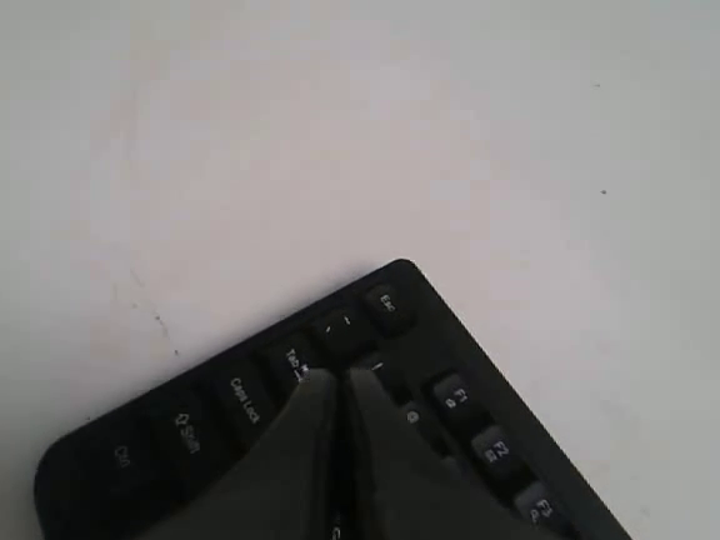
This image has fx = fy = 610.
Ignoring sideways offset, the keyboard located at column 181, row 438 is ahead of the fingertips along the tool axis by 52 millimeters.
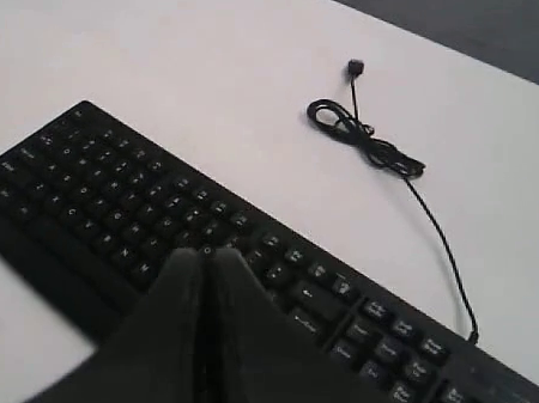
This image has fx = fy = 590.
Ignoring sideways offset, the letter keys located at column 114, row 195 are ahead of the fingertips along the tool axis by 306 millimeters.
